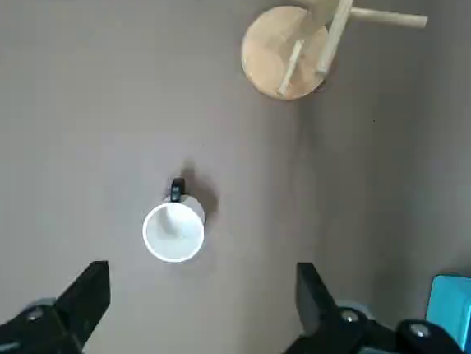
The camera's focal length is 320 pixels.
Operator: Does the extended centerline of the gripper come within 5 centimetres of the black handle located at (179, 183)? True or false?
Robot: False.
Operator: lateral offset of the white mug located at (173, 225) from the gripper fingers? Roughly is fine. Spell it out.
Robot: Nine centimetres to the left.
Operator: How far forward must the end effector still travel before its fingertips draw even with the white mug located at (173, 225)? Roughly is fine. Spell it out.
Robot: Forty-two centimetres.
